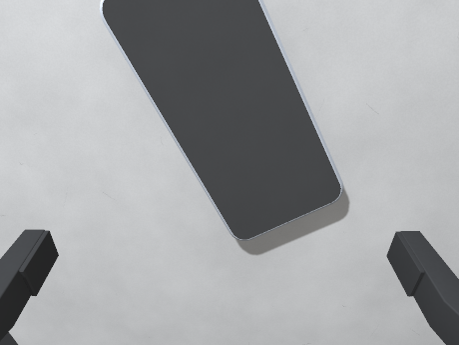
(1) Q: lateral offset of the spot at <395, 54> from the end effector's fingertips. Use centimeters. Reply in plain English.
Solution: The off-center distance of the spot at <395, 54> from the gripper centerline is 8.6 centimeters to the right.
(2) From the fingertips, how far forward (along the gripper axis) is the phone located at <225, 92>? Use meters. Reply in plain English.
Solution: The approach-axis offset between the TCP and the phone located at <225, 92> is 0.097 meters.
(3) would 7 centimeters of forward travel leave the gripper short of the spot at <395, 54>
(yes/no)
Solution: yes
